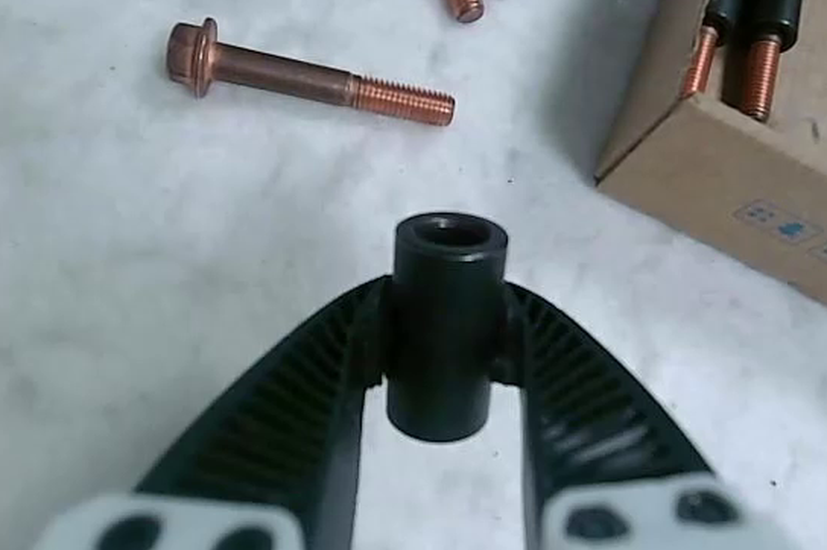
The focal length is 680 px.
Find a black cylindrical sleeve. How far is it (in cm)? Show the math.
Location: (446, 341)
Endpoints: (441, 440), (454, 213)
Apparent size = √((454 − 441)² + (440 − 213)²) = 227 px
Real size ≈ 4.2 cm
Distance from the camera = focal length × real size / apparent size = 680 × 4.2 / 227 = 12.6 cm
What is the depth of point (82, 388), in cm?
14.6
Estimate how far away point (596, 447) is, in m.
0.090
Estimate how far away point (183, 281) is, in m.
0.159
